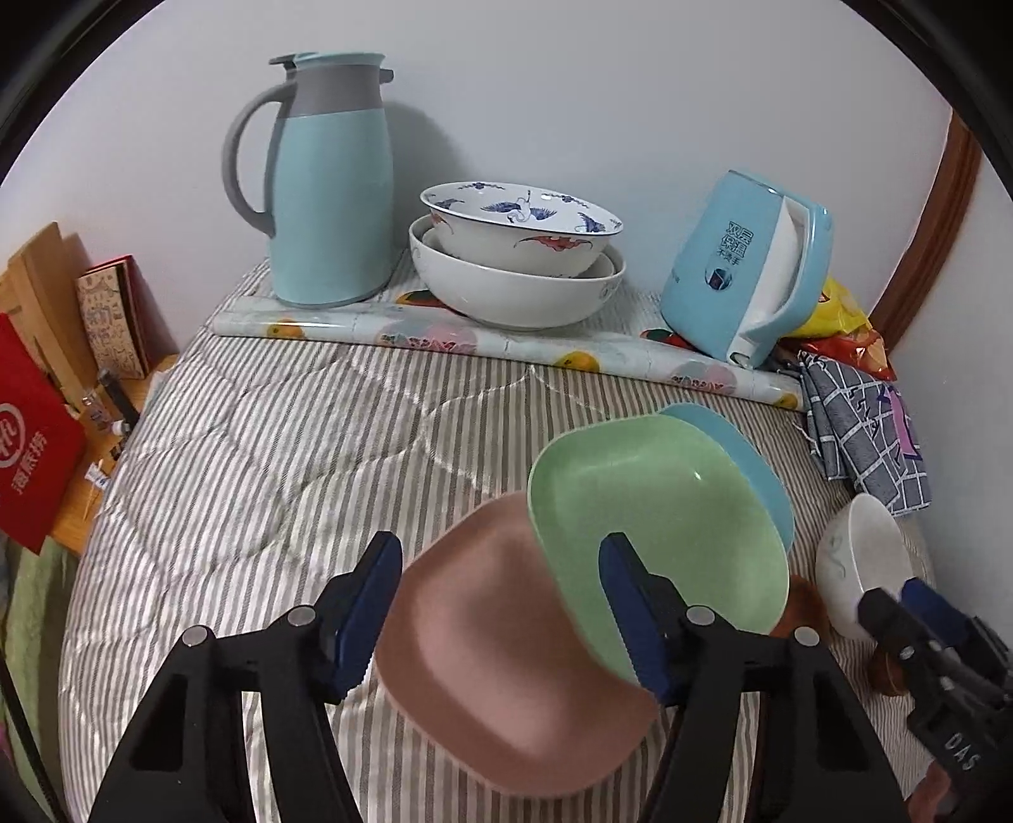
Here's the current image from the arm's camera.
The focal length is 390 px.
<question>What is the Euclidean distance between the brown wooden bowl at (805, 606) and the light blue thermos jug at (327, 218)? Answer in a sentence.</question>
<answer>A straight line from the brown wooden bowl at (805, 606) to the light blue thermos jug at (327, 218) would be 18.6 in long.</answer>
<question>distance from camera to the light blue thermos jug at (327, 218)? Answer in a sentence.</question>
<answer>The z-distance from the camera to the light blue thermos jug at (327, 218) is 10.3 in.</answer>
